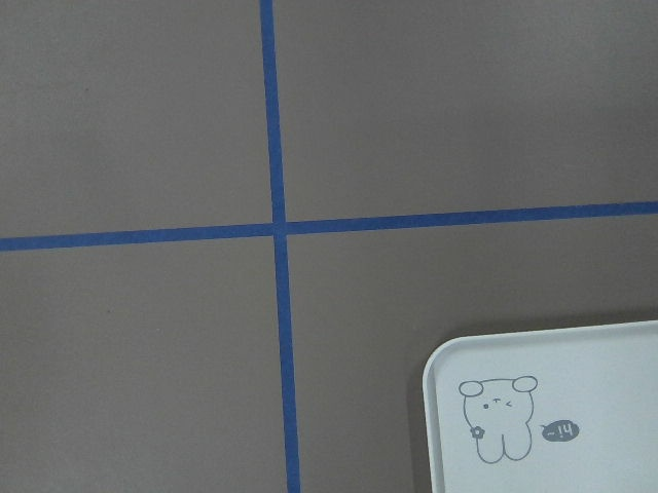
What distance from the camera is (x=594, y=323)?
0.369 metres

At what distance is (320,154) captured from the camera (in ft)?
1.230

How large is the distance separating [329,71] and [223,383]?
25.7 centimetres

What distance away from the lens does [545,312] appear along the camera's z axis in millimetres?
369

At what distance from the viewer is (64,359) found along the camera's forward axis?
1.202 feet

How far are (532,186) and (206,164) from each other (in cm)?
25.6

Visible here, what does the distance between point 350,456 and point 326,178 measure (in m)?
0.215

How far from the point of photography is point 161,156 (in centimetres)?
37.4

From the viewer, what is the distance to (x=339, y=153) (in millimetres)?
375

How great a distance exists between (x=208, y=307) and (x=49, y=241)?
0.439 ft

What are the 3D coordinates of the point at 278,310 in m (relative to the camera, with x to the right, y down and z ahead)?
(-0.040, 0.047, 0.369)

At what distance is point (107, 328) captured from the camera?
0.368 metres

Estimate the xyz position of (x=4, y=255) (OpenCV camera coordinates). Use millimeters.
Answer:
(-252, 5, 370)

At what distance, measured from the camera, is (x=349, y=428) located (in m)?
0.365

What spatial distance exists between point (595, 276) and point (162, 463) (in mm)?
362

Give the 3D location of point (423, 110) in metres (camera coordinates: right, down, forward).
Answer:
(0.074, -0.110, 0.377)

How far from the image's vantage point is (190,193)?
37.3 centimetres

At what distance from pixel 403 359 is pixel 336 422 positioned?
0.229ft
